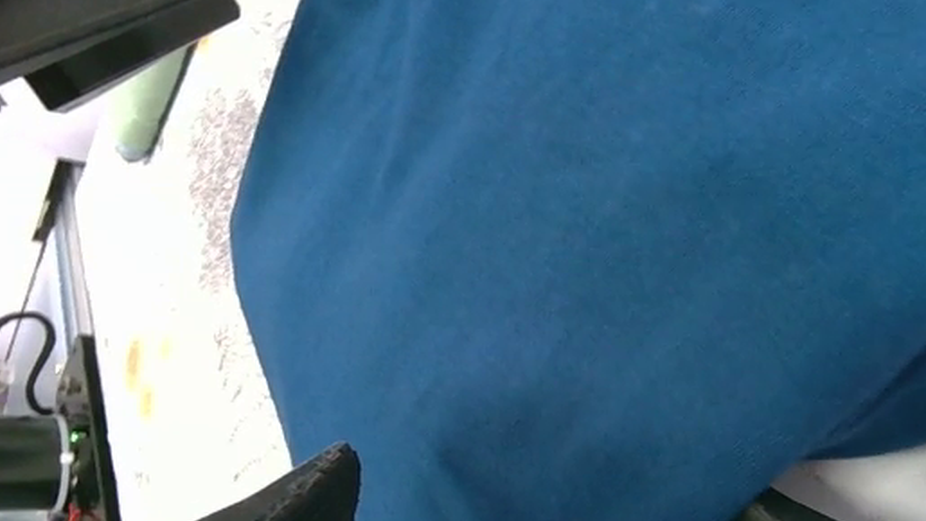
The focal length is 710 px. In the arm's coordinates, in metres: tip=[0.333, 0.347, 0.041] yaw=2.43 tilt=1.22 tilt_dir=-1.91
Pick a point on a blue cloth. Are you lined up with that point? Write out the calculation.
Blue cloth: at (626, 220)
Spot straight below the gripper: (519, 457)
Gap right in the image ~ 0.030 m
Gap up in the image ~ 0.045 m
Image right, in the arm's axes = (cos(yaw), sin(yaw)) = (cos(2.43), sin(2.43)) = (-0.757, 0.653)
Image up, in the arm's axes = (-sin(yaw), cos(yaw)) = (-0.653, -0.757)
Move = gap right * image right + gap up * image up = 0.030 * (-0.757, 0.653) + 0.045 * (-0.653, -0.757) = (-0.052, -0.014) m
Goal = tip + move = (0.333, 0.347) + (-0.052, -0.014) = (0.281, 0.333) m
Length of the move = sqrt((-0.052)**2 + (-0.014)**2) = 0.054 m
Lined up (within 0.02 m)? 0.054 >= 0.02, so no
